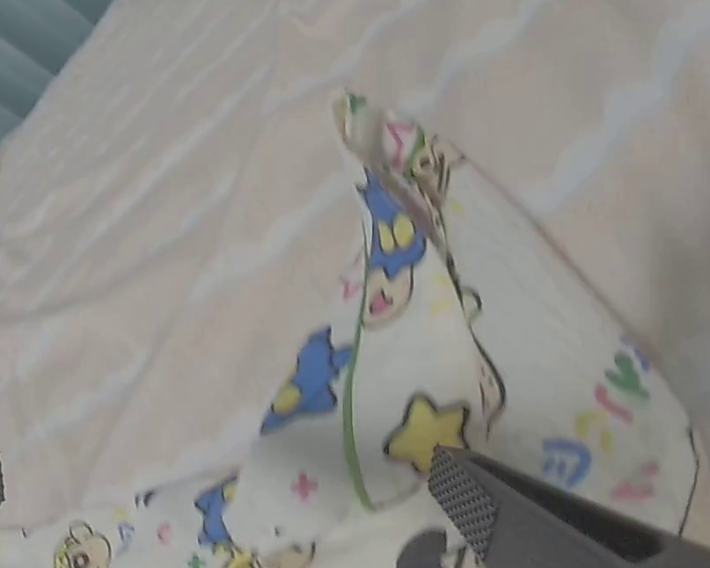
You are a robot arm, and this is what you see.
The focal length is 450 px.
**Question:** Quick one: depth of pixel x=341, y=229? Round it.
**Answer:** Maybe 20 cm.

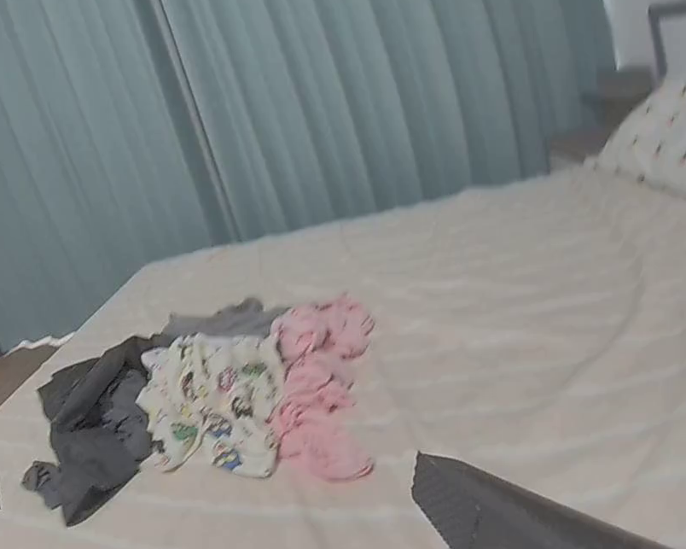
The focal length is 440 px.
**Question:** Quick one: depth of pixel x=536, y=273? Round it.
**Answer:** Maybe 89 cm.

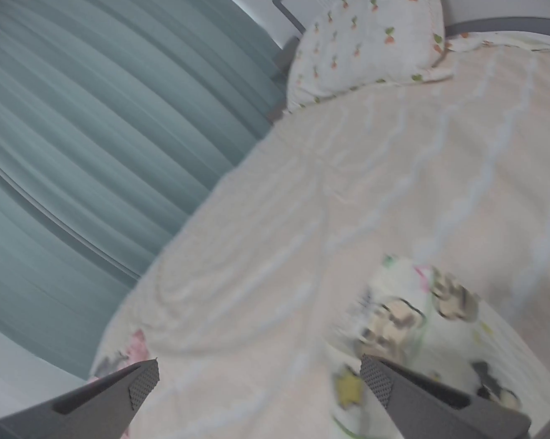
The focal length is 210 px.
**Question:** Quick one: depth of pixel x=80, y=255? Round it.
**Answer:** Maybe 107 cm.

